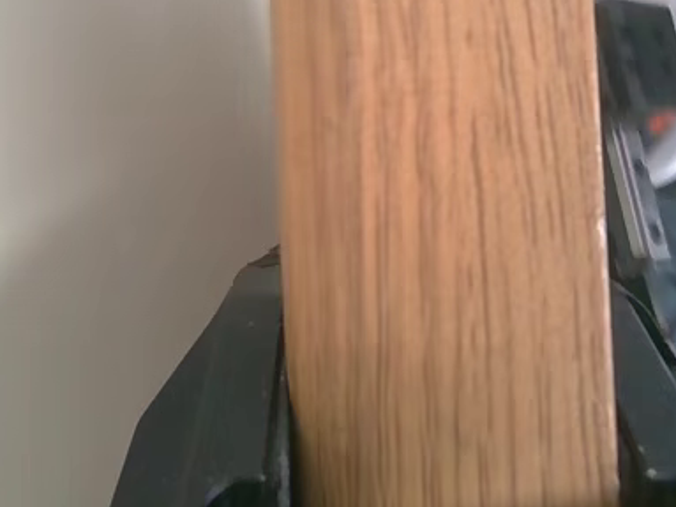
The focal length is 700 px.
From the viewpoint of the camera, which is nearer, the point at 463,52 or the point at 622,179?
the point at 463,52

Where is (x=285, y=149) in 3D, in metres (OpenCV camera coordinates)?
(-0.005, -0.009, 0.061)

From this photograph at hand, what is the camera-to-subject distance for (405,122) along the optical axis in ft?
0.196

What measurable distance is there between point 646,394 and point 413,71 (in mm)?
36

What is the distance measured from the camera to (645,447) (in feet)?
0.193

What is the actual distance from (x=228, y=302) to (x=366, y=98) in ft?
0.088

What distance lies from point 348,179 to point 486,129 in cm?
1.3

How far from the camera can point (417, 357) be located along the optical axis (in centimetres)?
6.0

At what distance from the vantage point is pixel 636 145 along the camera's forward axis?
196mm

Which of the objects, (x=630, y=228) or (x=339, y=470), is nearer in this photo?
(x=339, y=470)

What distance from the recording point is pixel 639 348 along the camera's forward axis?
6.9cm

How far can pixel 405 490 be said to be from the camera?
0.200ft

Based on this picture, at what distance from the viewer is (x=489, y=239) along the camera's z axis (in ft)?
0.197

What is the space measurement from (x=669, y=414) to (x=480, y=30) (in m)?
0.038

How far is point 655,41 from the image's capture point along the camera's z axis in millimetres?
187

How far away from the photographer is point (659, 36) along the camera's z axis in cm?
18.6

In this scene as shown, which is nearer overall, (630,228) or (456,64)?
(456,64)

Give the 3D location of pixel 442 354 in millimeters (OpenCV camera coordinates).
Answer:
(9, 9, 60)

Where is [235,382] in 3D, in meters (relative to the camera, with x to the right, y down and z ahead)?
(-0.009, 0.011, 0.063)

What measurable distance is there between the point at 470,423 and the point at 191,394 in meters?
0.024
